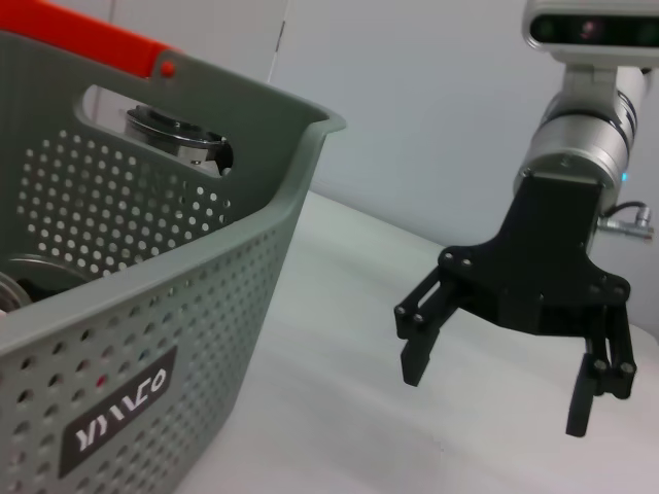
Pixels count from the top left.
Question: Could you tell me how far apart the point at x=384, y=450 and the point at x=31, y=16 really are, in millimeters?
Answer: 345mm

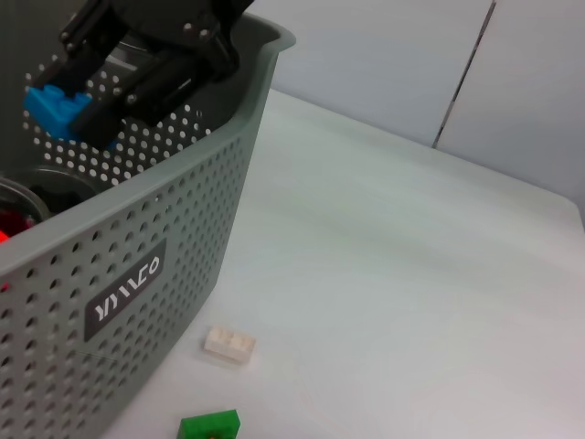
Question: Could you tell me how far apart the point at x=570, y=122 and the point at x=44, y=260 really are, in millimeters?
Answer: 759mm

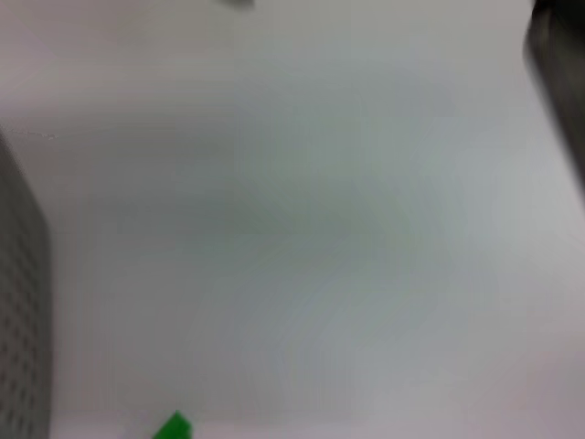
Question: Could you tell me how far apart the point at x=357, y=280 and the point at x=166, y=343 really are, in millimeters?
Answer: 105mm

